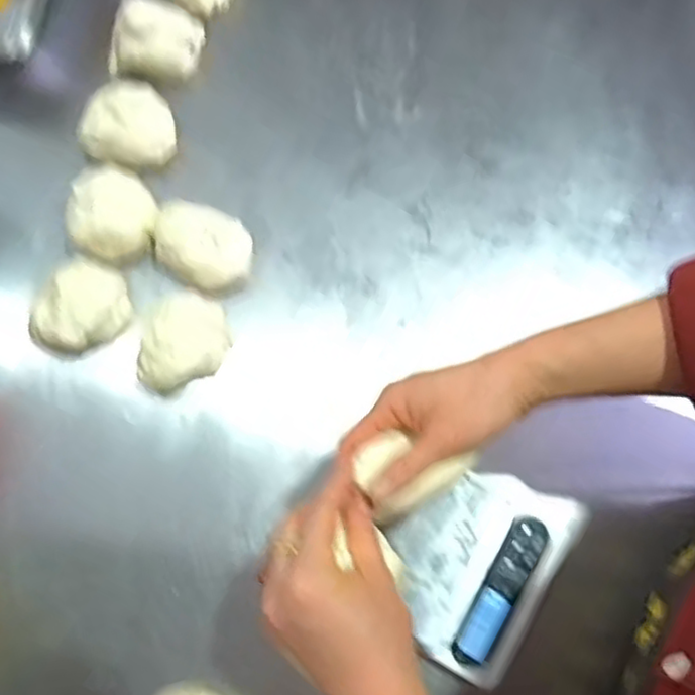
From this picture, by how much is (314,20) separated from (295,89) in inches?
2.73

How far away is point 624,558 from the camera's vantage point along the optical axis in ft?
1.960

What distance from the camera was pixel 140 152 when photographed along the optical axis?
0.631m

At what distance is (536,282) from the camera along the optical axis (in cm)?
60.3

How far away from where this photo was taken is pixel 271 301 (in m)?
0.628

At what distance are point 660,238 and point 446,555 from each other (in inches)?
12.98

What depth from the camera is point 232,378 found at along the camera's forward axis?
0.618 meters

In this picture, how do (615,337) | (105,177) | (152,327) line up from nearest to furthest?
(615,337), (152,327), (105,177)

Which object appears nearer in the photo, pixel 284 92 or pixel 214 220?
pixel 214 220

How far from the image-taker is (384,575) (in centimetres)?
38.0

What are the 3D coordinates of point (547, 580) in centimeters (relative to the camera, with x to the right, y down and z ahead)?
(14.8, 17.3, 51.0)

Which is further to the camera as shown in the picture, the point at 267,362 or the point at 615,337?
the point at 267,362

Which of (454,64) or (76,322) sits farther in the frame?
(454,64)

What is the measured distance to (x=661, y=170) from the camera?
617 mm

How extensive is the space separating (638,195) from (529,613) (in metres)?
0.369

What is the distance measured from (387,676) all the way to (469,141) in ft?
1.508

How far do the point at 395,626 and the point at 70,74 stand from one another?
614 mm

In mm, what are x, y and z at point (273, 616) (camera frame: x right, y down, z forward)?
(-37, 138, 360)

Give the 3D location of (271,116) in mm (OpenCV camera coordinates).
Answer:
(-67, -208, 665)

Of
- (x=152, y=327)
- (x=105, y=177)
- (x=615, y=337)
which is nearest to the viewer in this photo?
(x=615, y=337)

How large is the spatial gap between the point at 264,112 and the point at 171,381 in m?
0.269

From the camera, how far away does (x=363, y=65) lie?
2.183 feet

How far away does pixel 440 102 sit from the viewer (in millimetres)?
646
